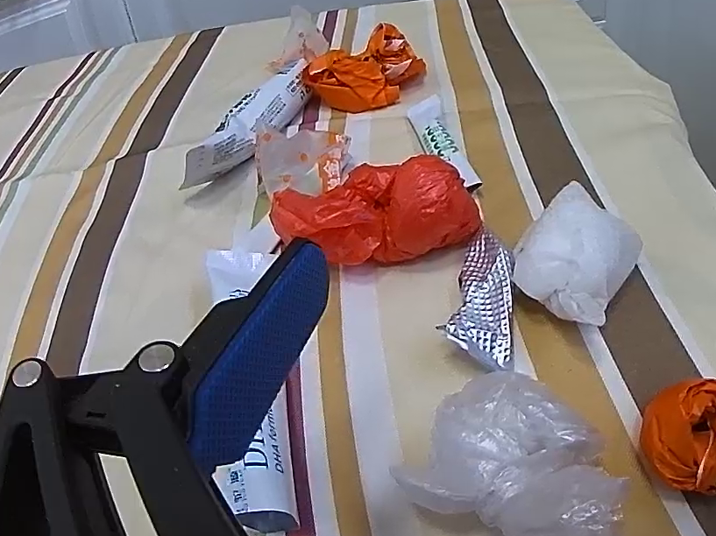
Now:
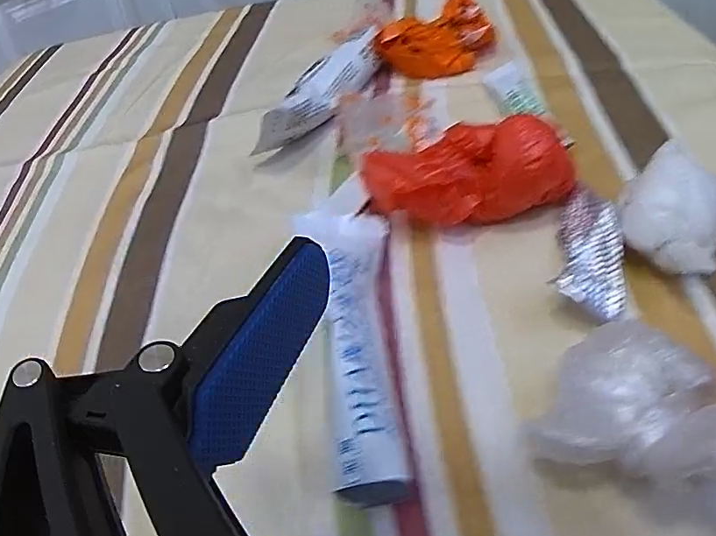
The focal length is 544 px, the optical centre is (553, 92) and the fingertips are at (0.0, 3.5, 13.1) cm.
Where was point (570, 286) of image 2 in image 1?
[459, 333]
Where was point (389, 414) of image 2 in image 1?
[277, 449]
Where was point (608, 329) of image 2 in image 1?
[486, 380]
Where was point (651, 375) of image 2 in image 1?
[519, 431]
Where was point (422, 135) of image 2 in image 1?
[334, 173]
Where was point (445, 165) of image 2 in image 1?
[346, 207]
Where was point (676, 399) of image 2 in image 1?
[542, 457]
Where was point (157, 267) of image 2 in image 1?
[94, 298]
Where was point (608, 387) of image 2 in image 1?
[475, 440]
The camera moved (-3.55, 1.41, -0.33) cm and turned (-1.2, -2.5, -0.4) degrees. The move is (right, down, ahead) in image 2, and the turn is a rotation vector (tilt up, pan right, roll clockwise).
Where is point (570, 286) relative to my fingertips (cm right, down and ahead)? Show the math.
Same point in image 1: (459, 333)
Lens distortion: too large to triangulate
Depth by eye ≈ 19.6 cm
Right of the camera ≈ 0.7 cm
Down from the camera ≈ 7.3 cm
Offset = (right, down, depth) - fingertips = (0.7, 7.3, 19.6) - (0.0, 3.5, 13.1) = (0.7, 3.8, 6.5) cm
Is that point where the fingertips would close? no
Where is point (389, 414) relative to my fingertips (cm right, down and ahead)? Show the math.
Same point in image 1: (277, 449)
Lens distortion: too large to triangulate
Depth by eye ≈ 14.6 cm
Right of the camera ≈ -5.2 cm
Down from the camera ≈ 10.3 cm
Offset = (right, down, depth) - fingertips = (-5.2, 10.3, 14.6) - (0.0, 3.5, 13.1) = (-5.2, 6.8, 1.5) cm
Is that point where the fingertips would close? no
